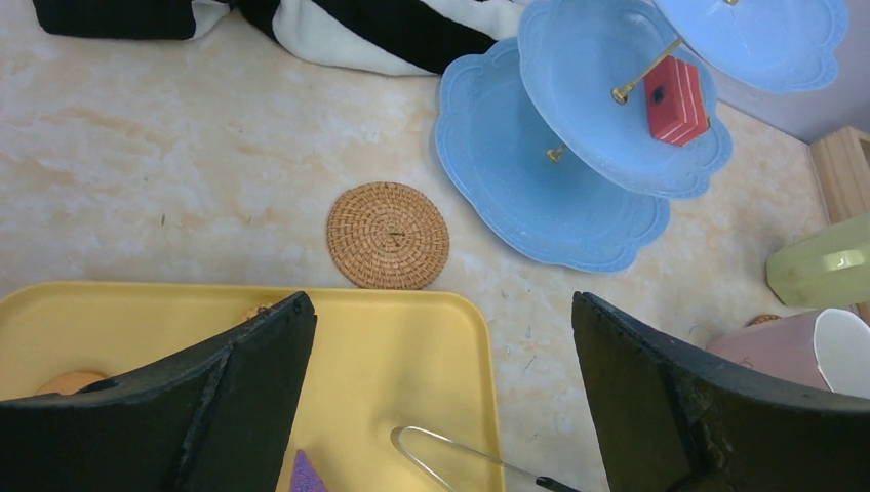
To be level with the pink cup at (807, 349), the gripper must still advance 6.9 cm.
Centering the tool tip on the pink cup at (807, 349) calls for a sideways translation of 26.9 cm to the right.
